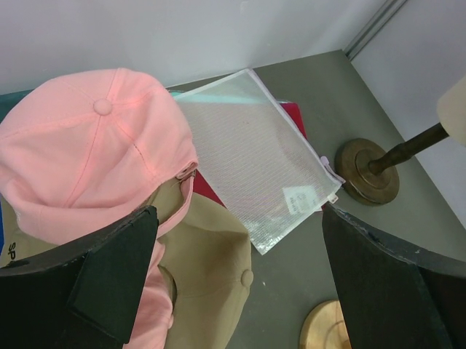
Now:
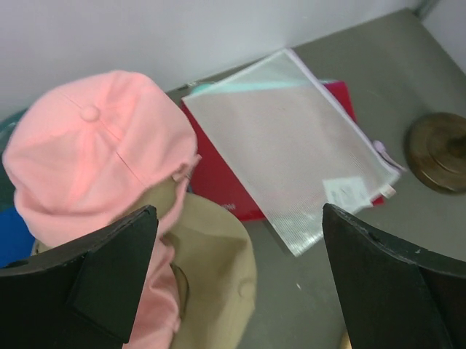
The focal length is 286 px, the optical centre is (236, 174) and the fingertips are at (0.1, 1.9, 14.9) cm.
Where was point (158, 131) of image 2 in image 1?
[170, 131]
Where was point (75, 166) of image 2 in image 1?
[81, 159]
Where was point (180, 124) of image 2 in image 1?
[185, 126]
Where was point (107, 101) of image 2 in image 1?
[119, 96]
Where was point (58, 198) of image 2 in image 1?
[59, 192]
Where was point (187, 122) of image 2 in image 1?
[187, 125]
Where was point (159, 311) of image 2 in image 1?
[153, 309]
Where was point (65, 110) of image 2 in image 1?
[75, 100]
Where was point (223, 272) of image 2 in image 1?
[215, 266]
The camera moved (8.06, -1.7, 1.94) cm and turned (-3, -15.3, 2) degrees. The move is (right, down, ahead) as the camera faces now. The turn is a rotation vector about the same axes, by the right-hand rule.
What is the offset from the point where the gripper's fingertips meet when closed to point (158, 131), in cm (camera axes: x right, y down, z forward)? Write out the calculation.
Same point in image 1: (170, 131)
Lens distortion: small
Corrected for the turn = (170, 131) rotated by (3, 15.3, -2) degrees = (246, 118)
Disparity in x = 246 - 158 = 88 px
Pixels from centre = 246 - 236 = 10 px
Depth = (focal length · move right - pixels from centre · move ahead) / disparity = (286 · 8.06 - 10 · 1.94) / 88 = (2305.16 - 19.4) / 88 = 2285.76 / 88 = 26.0 cm
Right of the camera = (x - centre x) · depth / focal length = (158 - 236) · 26.0 / 286 = -7.1 cm
Down from the camera = (y - centre y) · depth / focal length = (131 - 174) · 26.0 / 286 = -3.9 cm
From the fingertips = (right, down, depth) - fingertips = (-7.1, -3.9, 26.0) - (0.1, 1.9, 14.9) = (-7.2, -5.8, 11.1) cm
Between the fingers? no
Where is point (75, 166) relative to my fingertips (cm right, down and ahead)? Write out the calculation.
Same point in image 1: (81, 159)
Lens distortion: small
Corrected for the turn = (81, 159) rotated by (3, 15.3, -2) degrees = (168, 150)
Disparity in x = 168 - 75 = 93 px
Pixels from centre = 168 - 236 = -68 px
Depth = (focal length · move right - pixels from centre · move ahead) / disparity = (286 · 8.06 - (-68) · 1.94) / 93 = (2305.16 - (-131.92)) / 93 = 2437.08 / 93 = 26.2 cm
Right of the camera ≈ -15.0 cm
Down from the camera ≈ -0.8 cm
From the fingertips = (right, down, depth) - fingertips = (-15.0, -0.8, 26.2) - (0.1, 1.9, 14.9) = (-15.1, -2.7, 11.3) cm
Between the fingers? no
